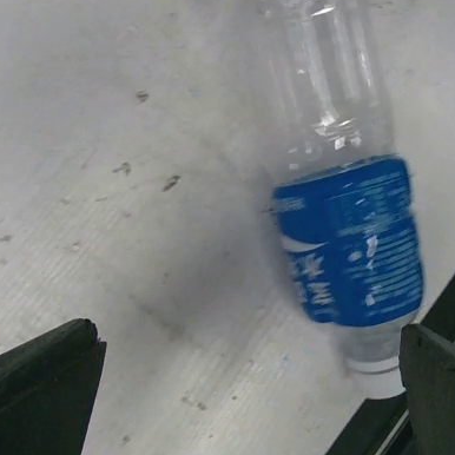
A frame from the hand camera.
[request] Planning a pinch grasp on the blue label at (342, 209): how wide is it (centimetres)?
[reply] 5.8 centimetres
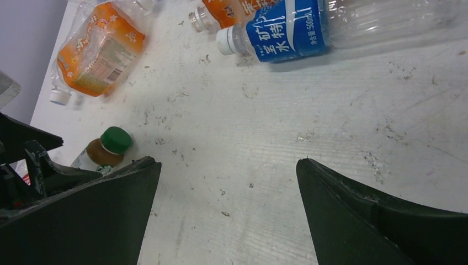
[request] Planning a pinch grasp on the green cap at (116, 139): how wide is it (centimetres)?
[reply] 3.8 centimetres
